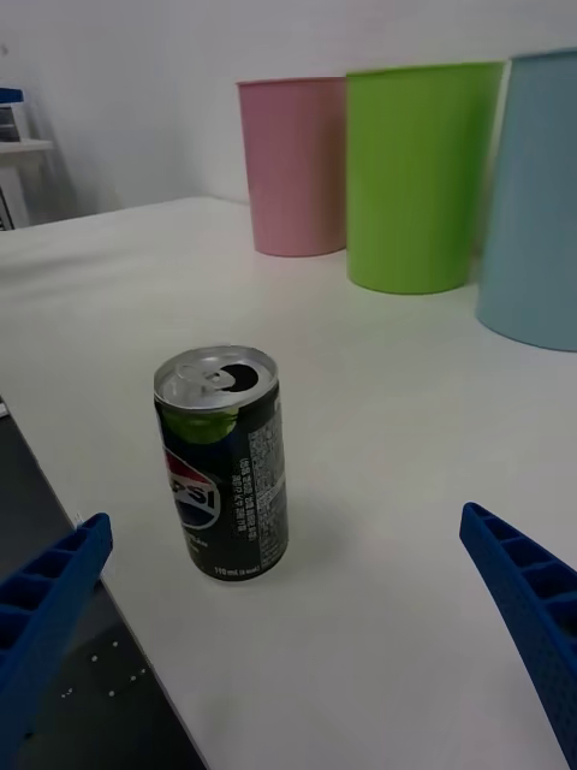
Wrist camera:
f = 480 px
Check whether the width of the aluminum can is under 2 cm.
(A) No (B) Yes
A

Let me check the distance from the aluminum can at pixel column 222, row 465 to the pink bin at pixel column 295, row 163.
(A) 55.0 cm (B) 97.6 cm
A

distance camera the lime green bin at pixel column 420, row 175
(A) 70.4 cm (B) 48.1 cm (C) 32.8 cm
B

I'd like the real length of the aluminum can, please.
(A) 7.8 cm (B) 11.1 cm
B

